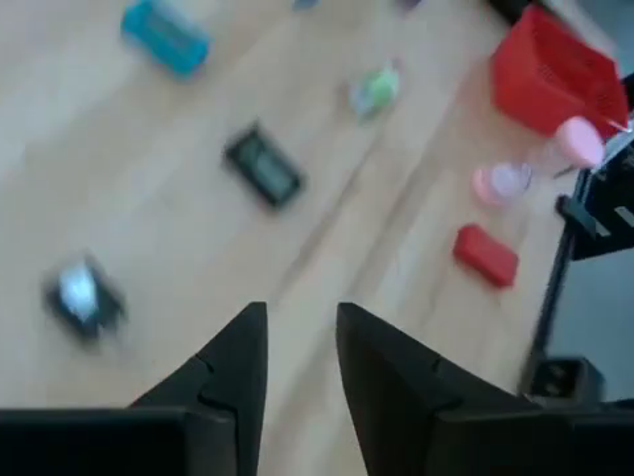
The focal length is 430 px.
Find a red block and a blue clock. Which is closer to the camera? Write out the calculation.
Red block: pixel (488, 255), depth: about 38.3 cm
Blue clock: pixel (173, 40), depth: about 32.4 cm
Comparison: 32.4 < 38.3
Answer: blue clock
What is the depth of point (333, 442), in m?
0.295
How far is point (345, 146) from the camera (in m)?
0.378
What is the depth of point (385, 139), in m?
0.399
